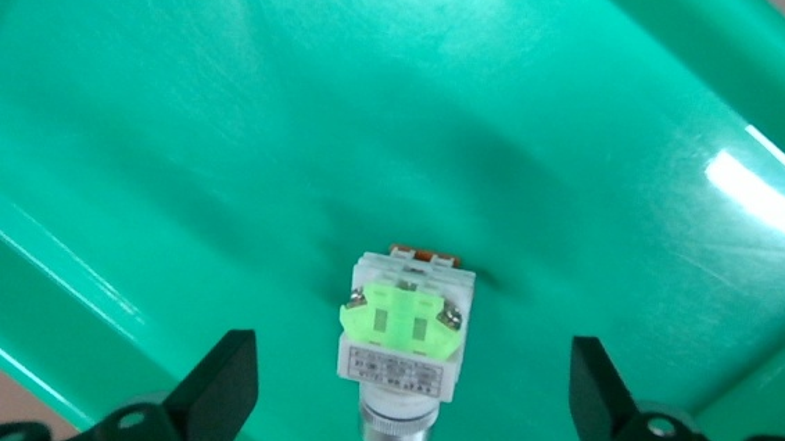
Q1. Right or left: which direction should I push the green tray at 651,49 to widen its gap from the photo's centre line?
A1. right

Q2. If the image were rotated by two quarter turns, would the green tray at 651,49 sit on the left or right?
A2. left

